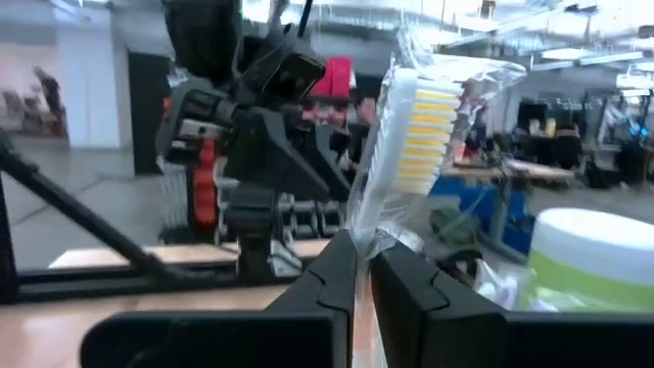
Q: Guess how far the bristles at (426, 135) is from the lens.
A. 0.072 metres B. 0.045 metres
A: A
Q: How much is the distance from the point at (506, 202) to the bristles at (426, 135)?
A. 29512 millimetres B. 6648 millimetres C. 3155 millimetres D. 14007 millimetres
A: C
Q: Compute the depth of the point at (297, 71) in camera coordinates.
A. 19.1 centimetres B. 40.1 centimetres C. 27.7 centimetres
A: C
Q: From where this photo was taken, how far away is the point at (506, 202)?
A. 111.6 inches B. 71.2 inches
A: A
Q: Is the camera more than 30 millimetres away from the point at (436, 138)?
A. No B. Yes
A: B
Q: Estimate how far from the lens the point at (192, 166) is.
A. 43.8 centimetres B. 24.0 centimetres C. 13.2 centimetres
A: B
